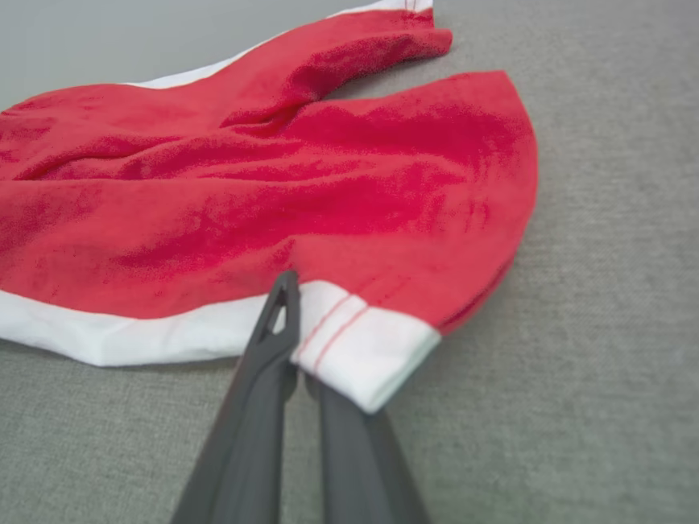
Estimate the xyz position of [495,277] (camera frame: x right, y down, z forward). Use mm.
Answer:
(38, 4, 110)

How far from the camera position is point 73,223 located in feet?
0.518

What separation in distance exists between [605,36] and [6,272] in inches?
11.50

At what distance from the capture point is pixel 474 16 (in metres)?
0.255

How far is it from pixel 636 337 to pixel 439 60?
175 millimetres

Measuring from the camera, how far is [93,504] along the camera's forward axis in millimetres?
114

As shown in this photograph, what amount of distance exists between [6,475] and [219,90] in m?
0.217

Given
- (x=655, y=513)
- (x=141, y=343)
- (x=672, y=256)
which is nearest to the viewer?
(x=655, y=513)

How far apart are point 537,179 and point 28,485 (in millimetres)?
201

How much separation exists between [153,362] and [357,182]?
0.100 m

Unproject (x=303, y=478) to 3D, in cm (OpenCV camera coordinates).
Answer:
(-1.3, 5.8, 10.6)

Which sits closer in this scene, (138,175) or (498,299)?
(498,299)

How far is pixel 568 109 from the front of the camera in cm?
16.7

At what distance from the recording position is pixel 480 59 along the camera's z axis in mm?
212

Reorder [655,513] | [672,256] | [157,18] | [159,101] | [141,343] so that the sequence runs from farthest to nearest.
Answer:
[157,18]
[159,101]
[141,343]
[672,256]
[655,513]

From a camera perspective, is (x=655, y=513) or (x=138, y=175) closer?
(x=655, y=513)

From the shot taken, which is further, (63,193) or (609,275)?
(63,193)

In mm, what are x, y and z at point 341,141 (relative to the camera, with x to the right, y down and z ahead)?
(-4, -54, 178)

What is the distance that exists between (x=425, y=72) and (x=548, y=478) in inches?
7.63

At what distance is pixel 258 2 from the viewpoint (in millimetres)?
614

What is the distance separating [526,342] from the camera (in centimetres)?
11.3

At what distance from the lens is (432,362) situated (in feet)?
0.378

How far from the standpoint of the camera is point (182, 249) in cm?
15.1
